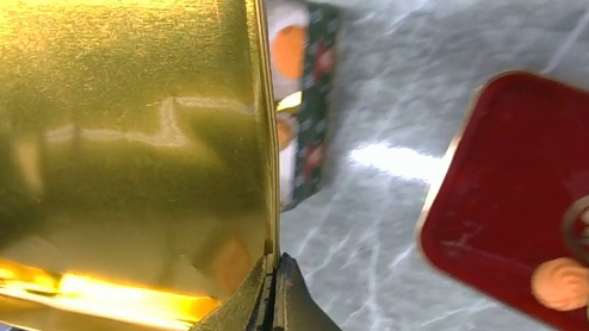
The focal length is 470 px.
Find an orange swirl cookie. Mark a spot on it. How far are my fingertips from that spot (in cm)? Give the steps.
Where the fingertips would meet: pixel (277, 267), depth ≈ 14.9 cm
Orange swirl cookie: pixel (564, 286), depth ≈ 34.2 cm
Ahead = object depth − fingertip depth = 34.2 − 14.9 = 19.3 cm
Right of the fingertips ≈ 20.4 cm
Down from the fingertips ≈ 3.8 cm
Straight-line distance = √(ahead² + right² + down²) = √(19.3² + 20.4² + 3.8²) = 28.3 cm
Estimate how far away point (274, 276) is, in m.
0.124
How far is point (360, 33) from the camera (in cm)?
37.5
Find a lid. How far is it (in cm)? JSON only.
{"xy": [90, 145], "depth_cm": 16.4}
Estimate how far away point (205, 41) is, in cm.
13.8
